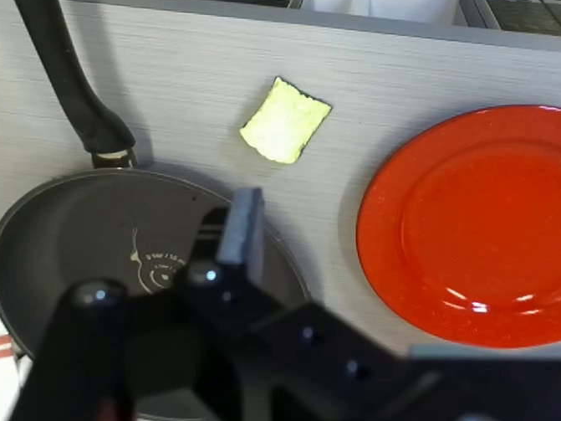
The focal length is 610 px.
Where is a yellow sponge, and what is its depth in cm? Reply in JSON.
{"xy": [279, 128], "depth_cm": 51.5}
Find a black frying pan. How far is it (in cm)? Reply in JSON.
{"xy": [104, 224], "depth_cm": 60.4}
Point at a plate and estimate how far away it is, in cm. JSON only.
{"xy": [480, 207], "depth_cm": 54.4}
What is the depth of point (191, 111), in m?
0.539
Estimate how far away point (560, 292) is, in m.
0.572
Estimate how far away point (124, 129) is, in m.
0.500
